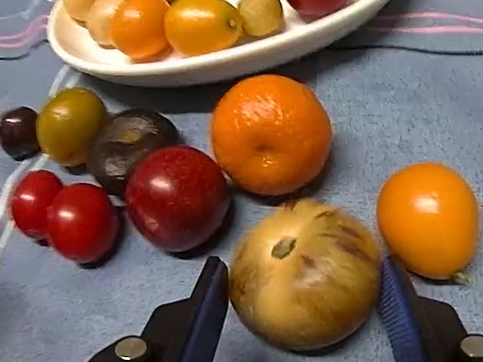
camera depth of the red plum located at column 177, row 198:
138 millimeters
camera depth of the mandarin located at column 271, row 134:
145 millimeters
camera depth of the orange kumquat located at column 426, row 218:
123 millimeters
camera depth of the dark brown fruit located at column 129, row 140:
174 millimeters
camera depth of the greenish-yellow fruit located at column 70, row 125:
178 millimeters
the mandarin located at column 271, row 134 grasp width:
42 millimeters
